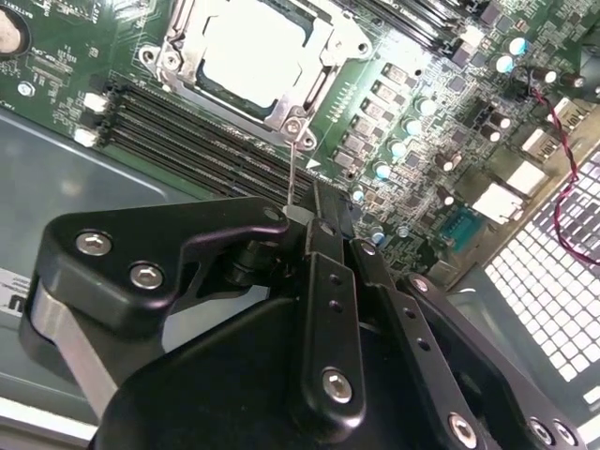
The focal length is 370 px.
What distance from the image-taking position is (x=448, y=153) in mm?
218

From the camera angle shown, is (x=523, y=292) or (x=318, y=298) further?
(x=523, y=292)

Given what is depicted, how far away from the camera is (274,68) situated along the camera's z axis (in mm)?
189

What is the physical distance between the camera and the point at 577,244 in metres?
0.167

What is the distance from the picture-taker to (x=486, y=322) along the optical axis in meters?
0.189

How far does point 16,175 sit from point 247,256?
18.4cm

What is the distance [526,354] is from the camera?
0.549 feet

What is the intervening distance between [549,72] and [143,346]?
0.723 ft

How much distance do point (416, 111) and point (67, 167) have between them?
0.655ft

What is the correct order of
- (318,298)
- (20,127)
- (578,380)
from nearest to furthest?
(318,298)
(578,380)
(20,127)

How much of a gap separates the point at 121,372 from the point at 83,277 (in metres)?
0.018

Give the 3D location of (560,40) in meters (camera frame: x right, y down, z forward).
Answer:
(0.136, -0.095, 0.190)

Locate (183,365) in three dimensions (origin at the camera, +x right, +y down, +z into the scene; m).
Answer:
(-0.019, 0.024, 0.062)

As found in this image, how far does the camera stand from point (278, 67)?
0.189m

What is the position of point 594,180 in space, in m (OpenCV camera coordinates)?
(0.140, -0.020, 0.173)

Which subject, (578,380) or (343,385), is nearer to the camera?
(343,385)

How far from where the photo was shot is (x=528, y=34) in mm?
189

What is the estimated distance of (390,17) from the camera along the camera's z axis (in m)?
0.183

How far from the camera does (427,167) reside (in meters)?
0.223

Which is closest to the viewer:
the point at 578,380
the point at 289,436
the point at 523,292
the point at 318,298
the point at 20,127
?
the point at 289,436

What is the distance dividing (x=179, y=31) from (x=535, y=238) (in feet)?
0.684

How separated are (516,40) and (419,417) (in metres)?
0.192

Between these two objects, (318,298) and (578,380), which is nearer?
(318,298)
